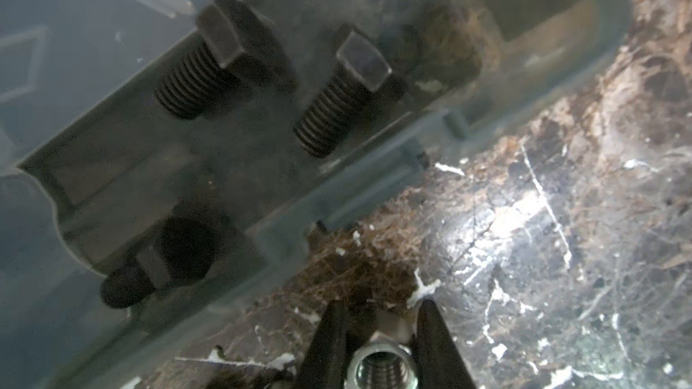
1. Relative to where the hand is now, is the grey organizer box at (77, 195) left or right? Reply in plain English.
Left.
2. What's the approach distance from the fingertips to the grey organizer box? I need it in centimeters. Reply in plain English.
1.9 cm forward.
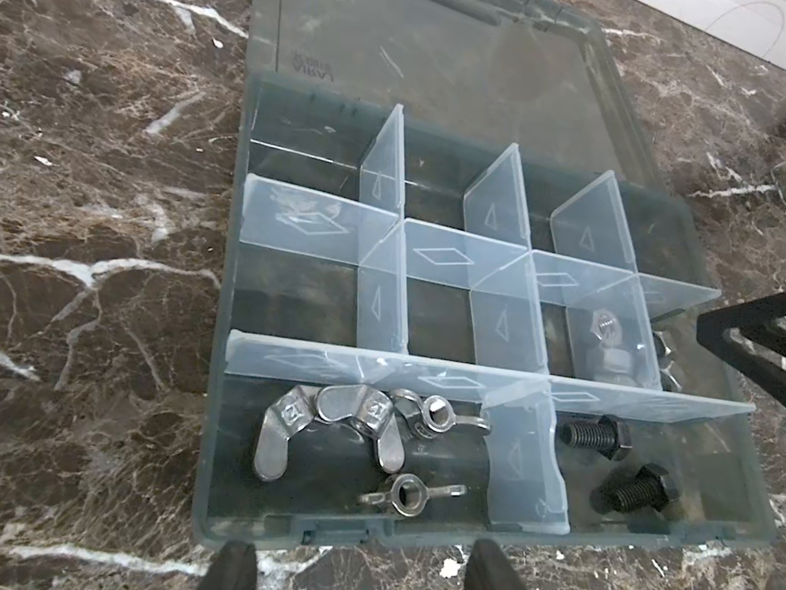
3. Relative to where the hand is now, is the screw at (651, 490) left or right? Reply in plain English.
Right.
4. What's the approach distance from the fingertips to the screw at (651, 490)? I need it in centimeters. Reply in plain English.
14.1 cm forward.
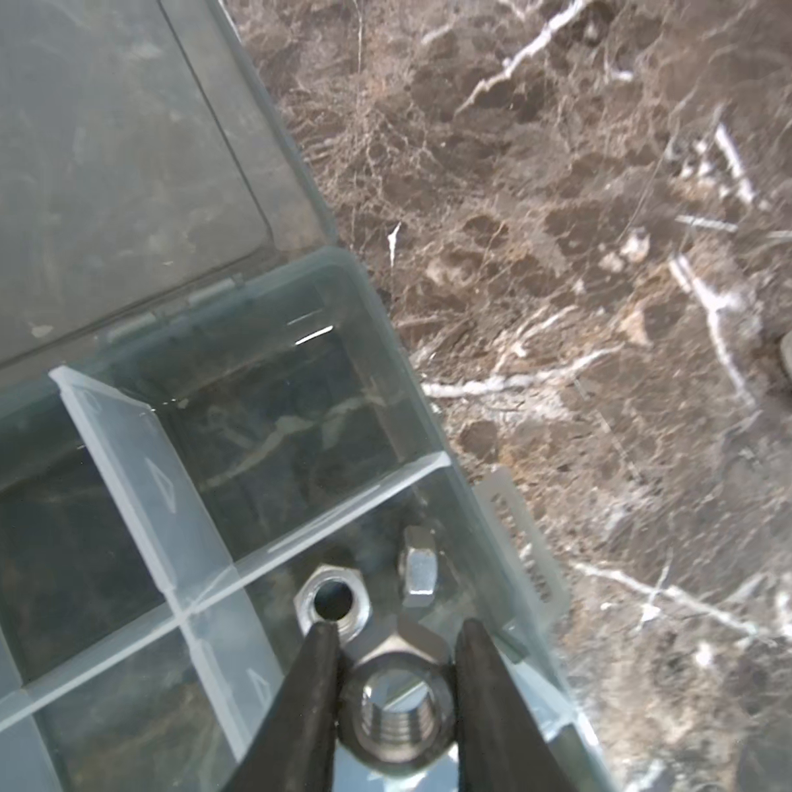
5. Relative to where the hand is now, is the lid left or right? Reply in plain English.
Left.
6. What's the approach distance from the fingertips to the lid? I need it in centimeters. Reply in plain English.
13.0 cm forward.
